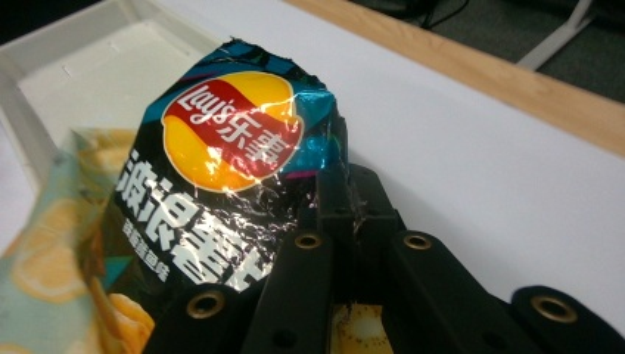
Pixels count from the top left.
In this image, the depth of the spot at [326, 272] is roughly 2.5 inches.
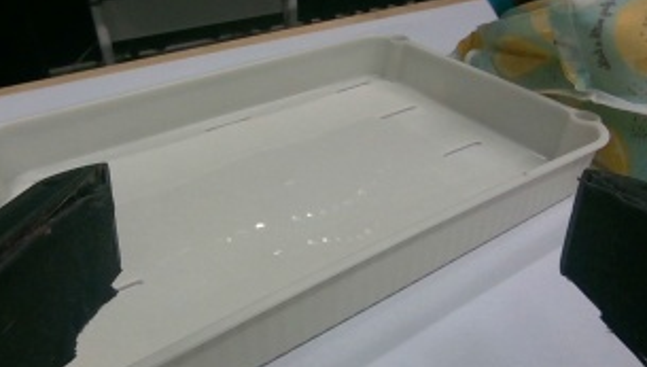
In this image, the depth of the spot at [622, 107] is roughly 10.5 inches.
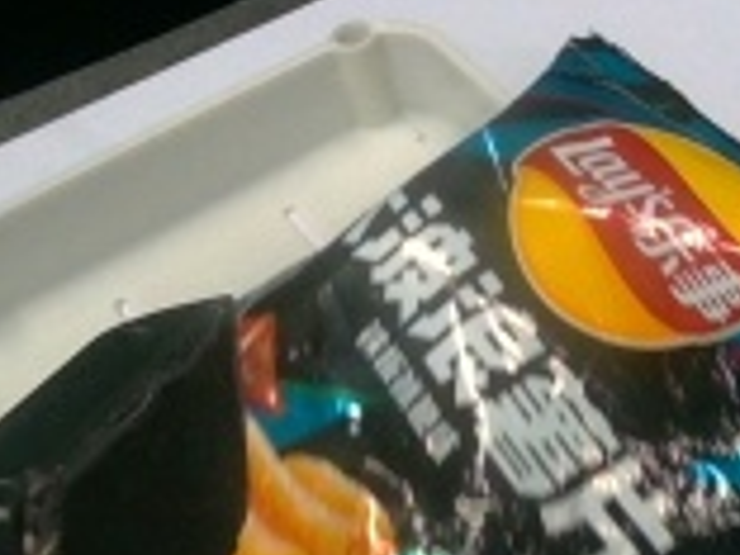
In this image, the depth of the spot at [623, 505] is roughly 7.3 inches.
